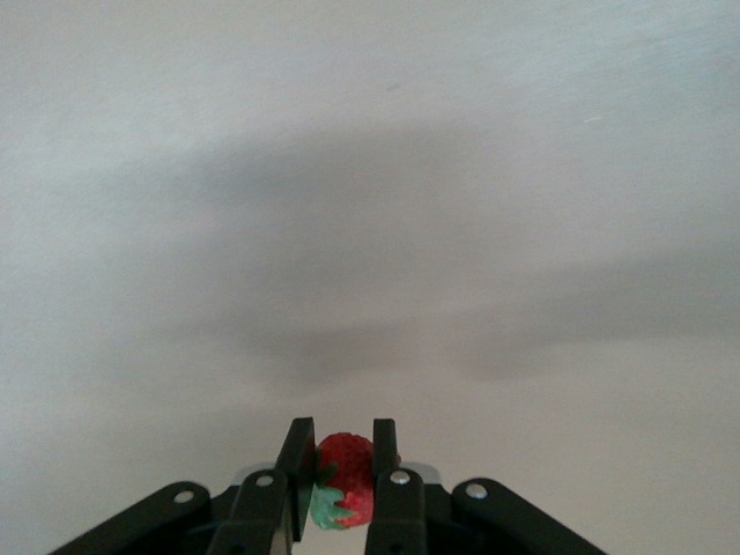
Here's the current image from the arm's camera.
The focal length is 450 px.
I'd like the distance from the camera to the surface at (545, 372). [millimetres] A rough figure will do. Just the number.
243
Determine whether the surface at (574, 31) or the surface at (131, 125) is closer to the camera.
surface at (574, 31)
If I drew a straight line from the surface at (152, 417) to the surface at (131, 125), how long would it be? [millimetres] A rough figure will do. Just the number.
191
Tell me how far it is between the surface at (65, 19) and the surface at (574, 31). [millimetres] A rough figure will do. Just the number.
238
